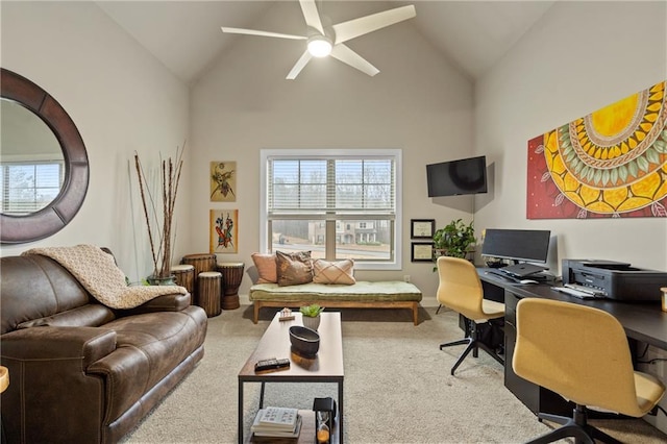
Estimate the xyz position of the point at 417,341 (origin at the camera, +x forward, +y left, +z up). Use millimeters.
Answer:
(3203, -877, -1248)

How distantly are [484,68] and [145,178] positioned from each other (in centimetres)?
451

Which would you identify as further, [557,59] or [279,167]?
[279,167]

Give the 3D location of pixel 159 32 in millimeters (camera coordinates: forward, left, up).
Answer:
(3473, 1967, 2144)

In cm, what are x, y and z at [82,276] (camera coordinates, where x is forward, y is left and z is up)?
(226, 185, -40)

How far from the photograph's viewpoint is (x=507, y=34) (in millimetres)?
3416

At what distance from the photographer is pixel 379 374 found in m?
2.50

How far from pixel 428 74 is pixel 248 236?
3548 mm

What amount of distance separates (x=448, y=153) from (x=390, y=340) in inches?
110

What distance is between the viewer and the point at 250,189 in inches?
179

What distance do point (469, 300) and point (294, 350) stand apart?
1.54 m

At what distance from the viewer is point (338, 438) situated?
5.15 feet

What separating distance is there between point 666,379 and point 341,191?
3643 mm

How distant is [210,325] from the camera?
3.65 meters

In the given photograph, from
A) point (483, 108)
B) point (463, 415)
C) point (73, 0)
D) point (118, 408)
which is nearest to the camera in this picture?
point (118, 408)

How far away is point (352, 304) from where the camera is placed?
3.71 meters

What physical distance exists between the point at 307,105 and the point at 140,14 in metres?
2.14

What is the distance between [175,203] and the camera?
13.6 feet

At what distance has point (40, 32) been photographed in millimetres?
2326

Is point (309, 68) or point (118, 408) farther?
point (309, 68)

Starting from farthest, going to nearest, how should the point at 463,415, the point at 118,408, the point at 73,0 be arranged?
the point at 73,0 → the point at 463,415 → the point at 118,408

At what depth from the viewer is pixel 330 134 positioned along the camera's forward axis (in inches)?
178

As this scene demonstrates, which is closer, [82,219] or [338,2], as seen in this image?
[82,219]
